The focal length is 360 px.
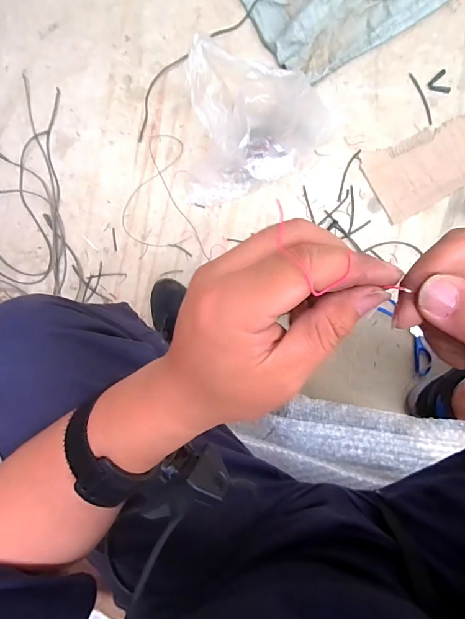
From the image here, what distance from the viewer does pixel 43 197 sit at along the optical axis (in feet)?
2.651

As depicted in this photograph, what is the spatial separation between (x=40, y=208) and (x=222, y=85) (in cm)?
49.5

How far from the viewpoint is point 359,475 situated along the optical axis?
482 millimetres

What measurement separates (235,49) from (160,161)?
0.290 meters

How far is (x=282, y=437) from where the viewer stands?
19.91 inches

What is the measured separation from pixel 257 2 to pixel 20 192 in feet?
2.203

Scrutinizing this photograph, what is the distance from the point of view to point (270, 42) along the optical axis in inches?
28.37

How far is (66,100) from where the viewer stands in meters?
0.806

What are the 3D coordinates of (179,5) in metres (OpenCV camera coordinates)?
(-0.117, -0.674, 0.769)

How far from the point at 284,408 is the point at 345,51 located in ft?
2.354

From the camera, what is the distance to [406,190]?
70.8cm

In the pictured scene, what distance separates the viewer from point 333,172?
2.386 feet

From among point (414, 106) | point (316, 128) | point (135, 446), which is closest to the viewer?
point (135, 446)

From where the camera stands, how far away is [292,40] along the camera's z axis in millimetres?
707

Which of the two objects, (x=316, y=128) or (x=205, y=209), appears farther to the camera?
(x=205, y=209)

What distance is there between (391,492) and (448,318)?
1.185 ft

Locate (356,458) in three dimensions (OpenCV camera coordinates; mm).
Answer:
(171, 206, 498)

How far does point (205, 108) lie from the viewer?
22.26 inches

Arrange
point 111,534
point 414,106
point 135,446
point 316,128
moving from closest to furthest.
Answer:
point 135,446, point 111,534, point 316,128, point 414,106

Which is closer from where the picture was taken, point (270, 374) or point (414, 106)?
point (270, 374)

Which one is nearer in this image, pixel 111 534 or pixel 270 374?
pixel 270 374

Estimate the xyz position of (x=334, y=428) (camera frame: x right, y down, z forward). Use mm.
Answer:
(147, 171, 515)

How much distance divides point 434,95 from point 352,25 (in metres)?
0.222
